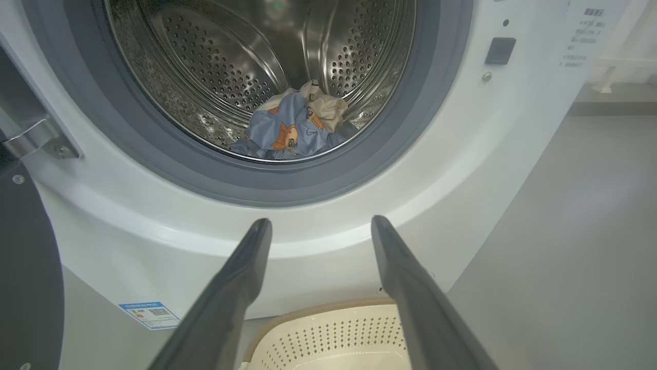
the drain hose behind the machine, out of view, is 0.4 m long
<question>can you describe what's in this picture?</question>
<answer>a two-fingered gripper is in front of an open white front-loading washing machine with some blue and beige fabric in its metal drum, and a cream-colored basket with holes sits below.</answer>
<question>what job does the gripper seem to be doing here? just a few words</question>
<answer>loading or unloading laundry</answer>
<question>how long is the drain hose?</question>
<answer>the drain hose is 0.4 m long.</answer>
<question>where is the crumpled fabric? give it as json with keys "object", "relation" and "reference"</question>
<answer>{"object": "crumpled fabric", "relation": "in", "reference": "washing machine drum"}</answer>
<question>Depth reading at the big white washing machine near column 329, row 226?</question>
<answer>It's roughly 32.4 centimeters from the lens.</answer>
